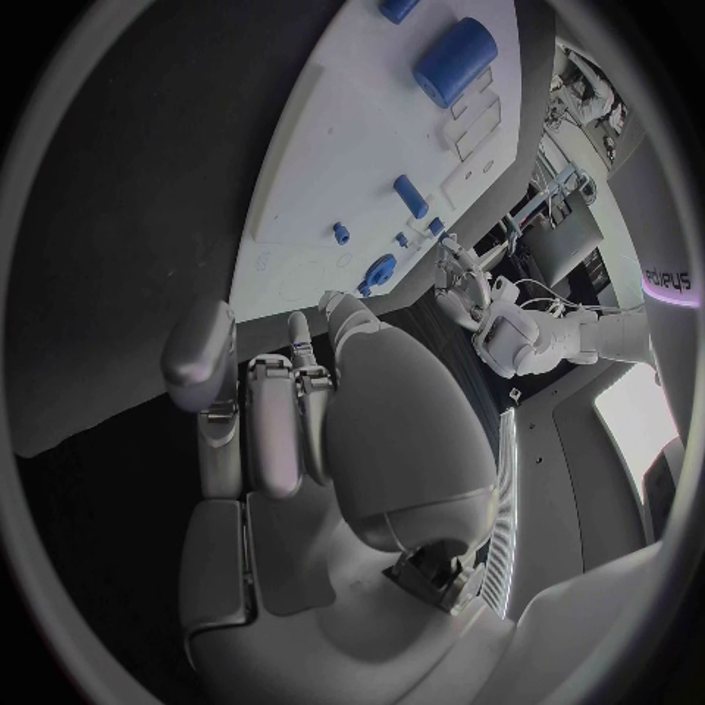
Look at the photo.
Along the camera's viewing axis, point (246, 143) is 86 mm out.
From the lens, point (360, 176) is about 135 mm away.
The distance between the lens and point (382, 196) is 169 mm.
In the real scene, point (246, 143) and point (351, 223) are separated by 115 mm, point to point.
